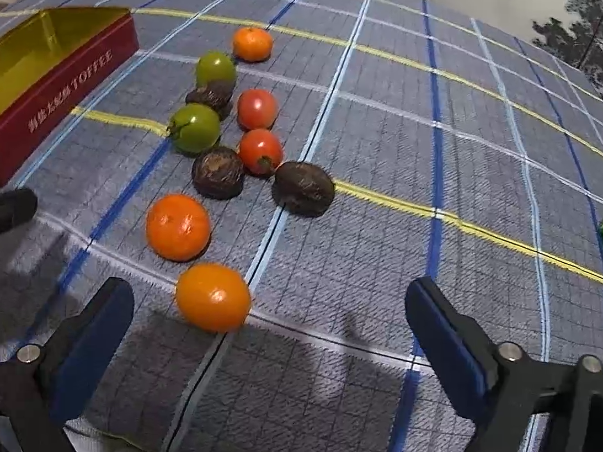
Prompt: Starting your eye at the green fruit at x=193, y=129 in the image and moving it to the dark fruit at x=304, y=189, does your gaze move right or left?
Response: right

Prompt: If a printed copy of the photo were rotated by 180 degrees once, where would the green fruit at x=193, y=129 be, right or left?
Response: right

